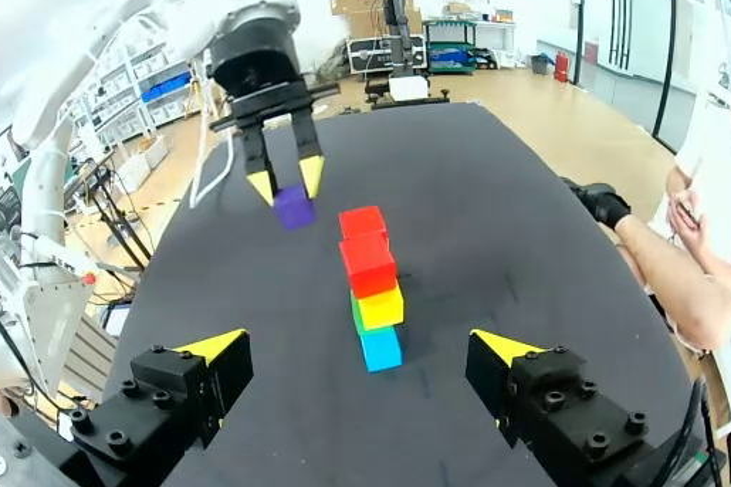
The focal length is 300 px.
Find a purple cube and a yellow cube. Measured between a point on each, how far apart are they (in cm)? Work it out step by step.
Purple cube: at (293, 205), depth ≈ 26.0 cm
Yellow cube: at (381, 310), depth ≈ 20.3 cm
Gap across the image ≈ 10.8 cm
Depth gap = 26.0 - 20.3 = 5.7 cm
Total distance = √(gap across the image² + depth gap²) = √(10.8² + 5.7²) = 12.2 cm
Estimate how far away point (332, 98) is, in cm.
316.4
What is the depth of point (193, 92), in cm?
349.5
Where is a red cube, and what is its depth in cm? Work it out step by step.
Location: (368, 260)
Edges: (361, 234), (378, 292)
Size in the image = √((378 - 361)² + (292 - 234)²) = 60 px
Real size ≈ 4.2 cm
Distance from the camera = focal length × real size / size in the image = 300 × 4.2 / 60 = 21.0 cm
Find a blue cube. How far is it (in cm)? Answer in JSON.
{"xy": [381, 345], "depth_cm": 23.7}
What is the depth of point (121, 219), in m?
1.130
